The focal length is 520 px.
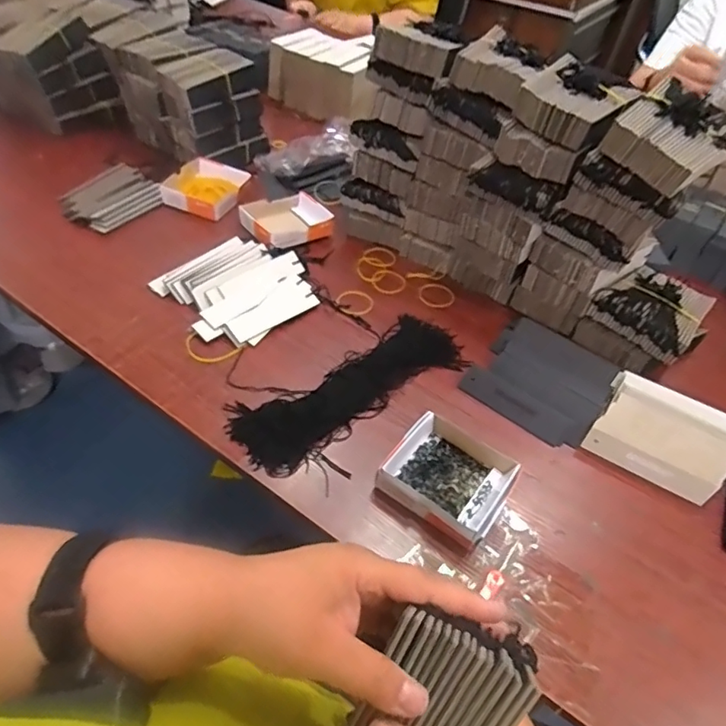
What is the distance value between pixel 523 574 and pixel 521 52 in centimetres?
59.8

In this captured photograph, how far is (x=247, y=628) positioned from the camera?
0.835ft

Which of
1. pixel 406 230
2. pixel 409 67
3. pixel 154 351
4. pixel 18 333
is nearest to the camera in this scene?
pixel 154 351

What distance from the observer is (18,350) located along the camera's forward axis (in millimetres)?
1252

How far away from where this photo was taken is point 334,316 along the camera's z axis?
0.69 meters

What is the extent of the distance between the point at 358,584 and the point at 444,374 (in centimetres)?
40.0

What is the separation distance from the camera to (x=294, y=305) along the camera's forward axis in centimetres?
68.1

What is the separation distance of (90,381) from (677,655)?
4.496 feet

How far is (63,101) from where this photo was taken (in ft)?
3.03

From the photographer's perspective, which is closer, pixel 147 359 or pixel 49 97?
pixel 147 359

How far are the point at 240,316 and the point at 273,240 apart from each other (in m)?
0.16

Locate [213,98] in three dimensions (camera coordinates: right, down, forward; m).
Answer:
(-0.239, -0.416, 0.859)

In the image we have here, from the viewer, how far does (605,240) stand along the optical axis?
2.059 feet

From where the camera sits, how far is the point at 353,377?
1.980 ft

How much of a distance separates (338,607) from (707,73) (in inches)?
44.50

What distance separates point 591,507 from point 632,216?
0.32 m

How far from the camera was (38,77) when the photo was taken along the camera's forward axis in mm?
893

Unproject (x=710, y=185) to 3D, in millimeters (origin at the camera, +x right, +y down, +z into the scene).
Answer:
(566, -286, 907)

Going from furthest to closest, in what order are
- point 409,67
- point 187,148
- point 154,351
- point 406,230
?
1. point 187,148
2. point 406,230
3. point 409,67
4. point 154,351

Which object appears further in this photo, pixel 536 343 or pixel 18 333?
pixel 18 333

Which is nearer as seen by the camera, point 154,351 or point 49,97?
point 154,351

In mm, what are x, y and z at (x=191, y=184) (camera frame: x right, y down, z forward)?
(-274, -281, 849)

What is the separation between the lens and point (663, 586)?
47.0 cm
